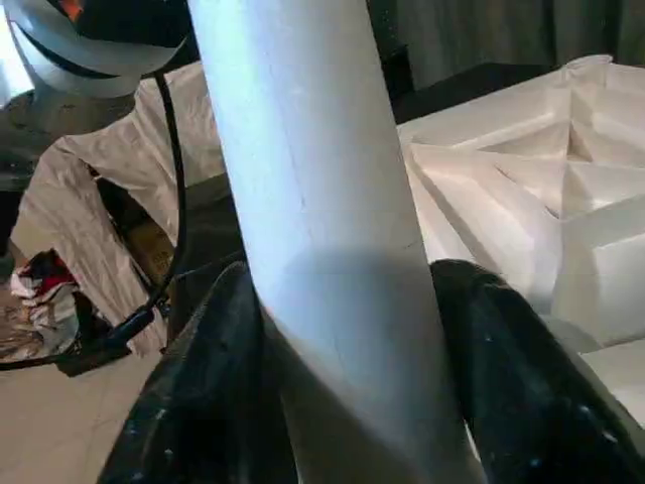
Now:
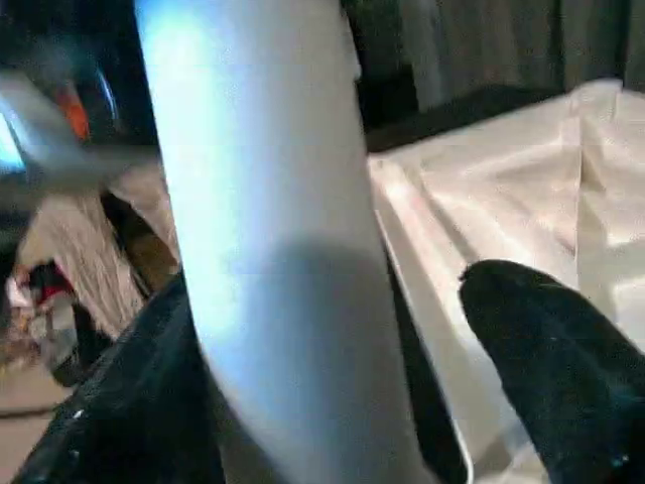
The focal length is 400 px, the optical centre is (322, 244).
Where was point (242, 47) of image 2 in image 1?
out of view
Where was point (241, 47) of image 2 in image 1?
out of view
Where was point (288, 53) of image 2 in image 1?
out of view
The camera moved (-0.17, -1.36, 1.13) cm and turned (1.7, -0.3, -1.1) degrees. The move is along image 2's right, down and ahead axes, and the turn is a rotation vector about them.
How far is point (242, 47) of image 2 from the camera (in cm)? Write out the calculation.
Match in image 1: out of view, so can't triangulate
Depth by eye: about 7.2 cm
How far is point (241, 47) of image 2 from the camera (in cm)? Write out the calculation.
Match in image 1: out of view, so can't triangulate
Depth by eye: about 7.2 cm
